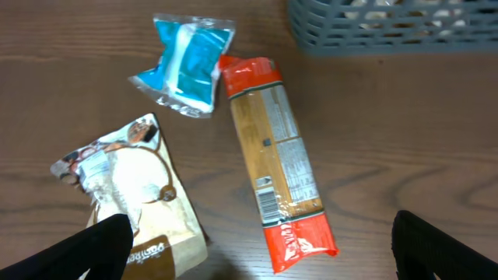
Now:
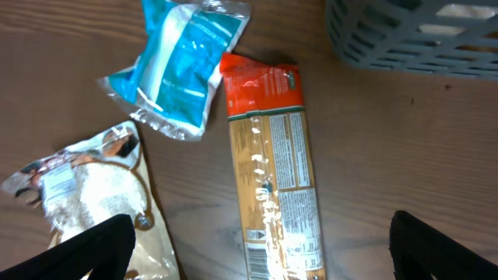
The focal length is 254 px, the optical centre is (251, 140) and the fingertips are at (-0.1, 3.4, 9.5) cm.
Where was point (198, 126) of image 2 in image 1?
[209, 104]
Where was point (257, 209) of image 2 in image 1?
[262, 160]
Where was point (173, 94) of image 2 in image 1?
[188, 82]
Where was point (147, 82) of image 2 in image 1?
[169, 74]
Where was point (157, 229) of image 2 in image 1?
[179, 198]
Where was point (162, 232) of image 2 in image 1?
[183, 200]
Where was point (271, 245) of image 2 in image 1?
[277, 186]
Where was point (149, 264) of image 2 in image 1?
[176, 228]
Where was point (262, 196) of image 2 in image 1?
[264, 149]
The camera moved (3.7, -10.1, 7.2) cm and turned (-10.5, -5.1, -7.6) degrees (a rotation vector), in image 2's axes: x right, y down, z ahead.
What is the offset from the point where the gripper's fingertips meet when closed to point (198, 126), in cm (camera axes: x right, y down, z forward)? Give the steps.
In image 1: (209, 104)
Lens distortion: small
Corrected for the turn = (209, 104) rotated by (10.5, 5.1, 7.6) degrees = (239, 51)
Parallax in y = 51 - 126 = -75 px
Pixels from centre = 51 - 140 = -89 px
Depth = (focal length · move down - pixels from centre · move ahead) / parallax = (254 · (-10.1) - (-89) · 7.2) / (-75) = (-2565.4 - (-640.8)) / (-75) = -1924.6 / (-75) = 25.7 cm
Right of the camera = (x - centre x) · depth / focal length = (198 - 251) · 25.7 / 254 = -5.4 cm
Down from the camera = (y - centre y) · depth / focal length = (126 - 140) · 25.7 / 254 = -1.4 cm
From the fingertips = (right, down, depth) - fingertips = (-5.4, -1.4, 25.7) - (-0.1, 3.4, 9.5) = (-5.3, -4.8, 16.2) cm
Between the fingers? no
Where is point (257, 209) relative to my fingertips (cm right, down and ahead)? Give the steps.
In image 1: (262, 160)
Lens distortion: small
Corrected for the turn = (262, 160) rotated by (10.5, 5.1, 7.6) degrees = (285, 116)
Parallax in y = 116 - 209 = -93 px
Pixels from centre = 116 - 140 = -24 px
Depth = (focal length · move down - pixels from centre · move ahead) / parallax = (254 · (-10.1) - (-24) · 7.2) / (-93) = (-2565.4 - (-172.8)) / (-93) = -2392.6 / (-93) = 25.7 cm
Right of the camera = (x - centre x) · depth / focal length = (257 - 251) · 25.7 / 254 = 0.6 cm
Down from the camera = (y - centre y) · depth / focal length = (209 - 140) · 25.7 / 254 = 7.0 cm
From the fingertips = (right, down, depth) - fingertips = (0.6, 7.0, 25.7) - (-0.1, 3.4, 9.5) = (0.7, 3.6, 16.2) cm
Between the fingers? no
